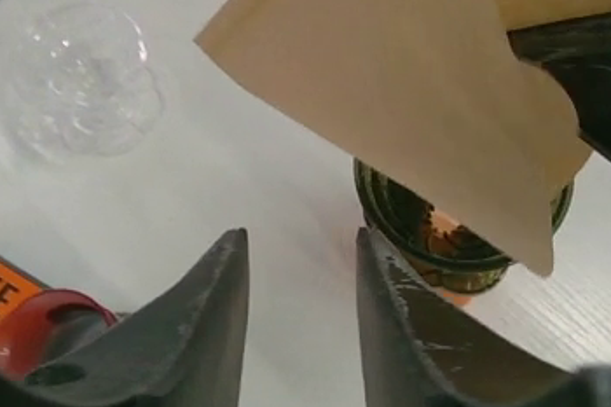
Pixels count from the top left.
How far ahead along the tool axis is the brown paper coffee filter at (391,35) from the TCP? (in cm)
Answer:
1.8 cm
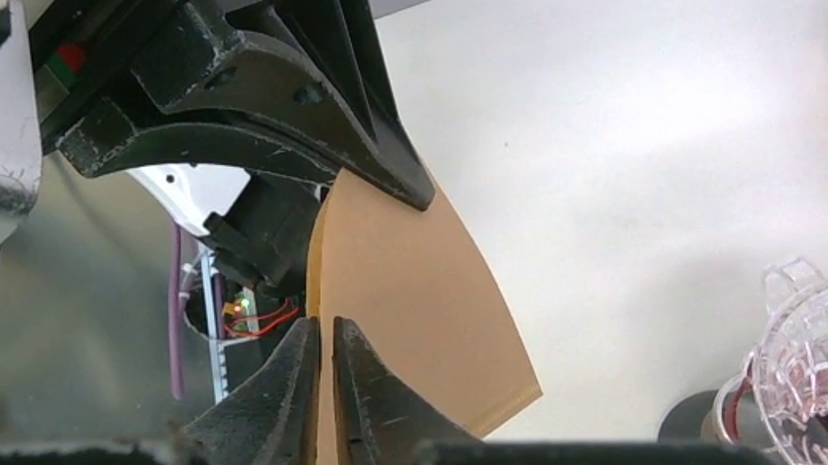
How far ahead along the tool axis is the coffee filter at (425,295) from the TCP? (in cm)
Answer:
3.7 cm
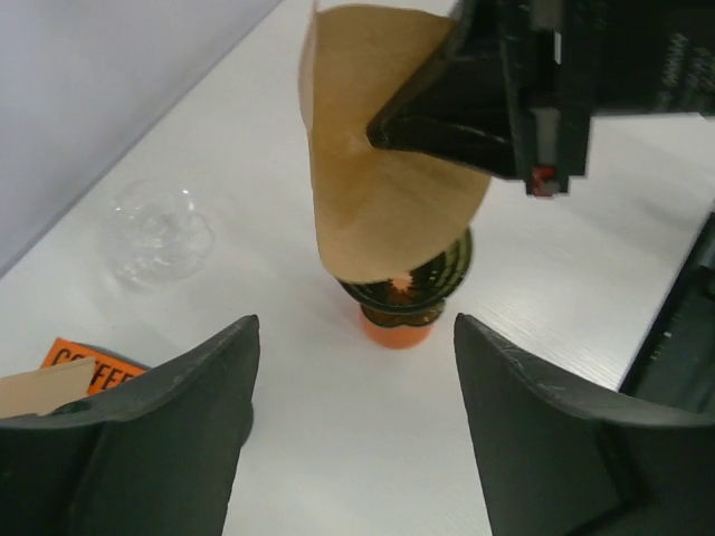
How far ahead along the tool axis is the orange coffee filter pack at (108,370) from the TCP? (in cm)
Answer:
13.0 cm
